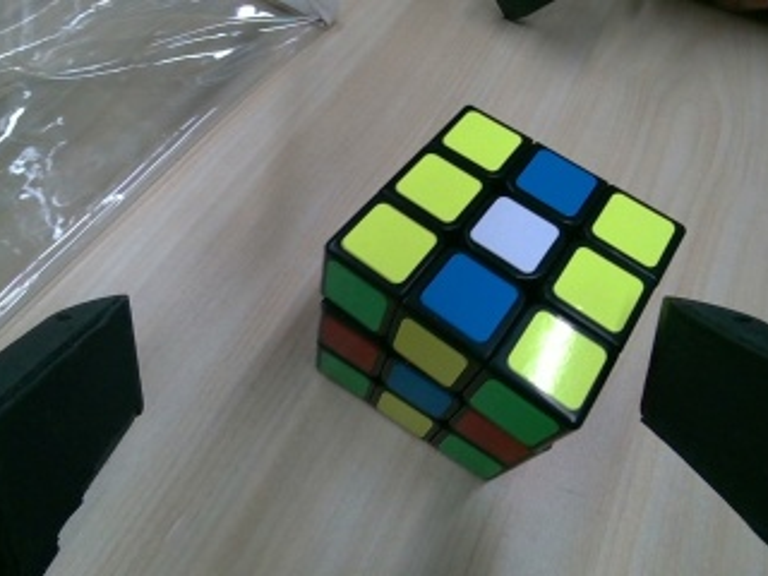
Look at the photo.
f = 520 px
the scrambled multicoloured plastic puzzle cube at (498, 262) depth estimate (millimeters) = 102
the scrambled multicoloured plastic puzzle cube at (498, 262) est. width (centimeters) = 5.5
